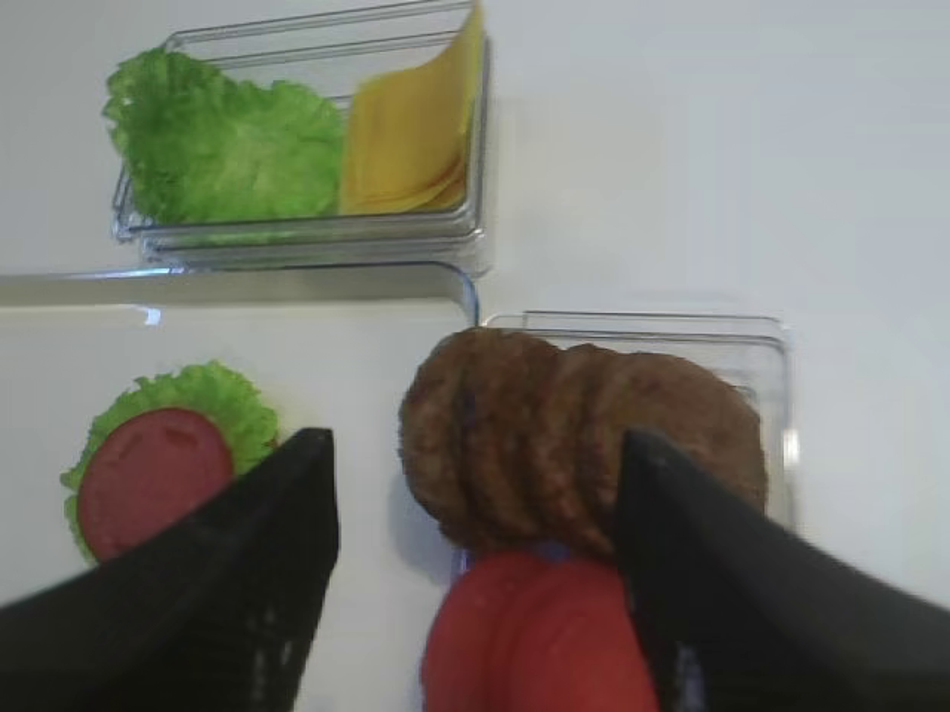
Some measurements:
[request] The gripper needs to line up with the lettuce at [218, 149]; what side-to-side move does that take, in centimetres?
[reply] 14.7cm to the left
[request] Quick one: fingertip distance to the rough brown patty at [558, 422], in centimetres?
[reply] 18.2cm
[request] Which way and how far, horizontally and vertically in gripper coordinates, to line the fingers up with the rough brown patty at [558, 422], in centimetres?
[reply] 3.5cm to the right, 7.7cm down
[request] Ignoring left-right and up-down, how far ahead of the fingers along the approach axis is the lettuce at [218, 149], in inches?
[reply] 12.8in
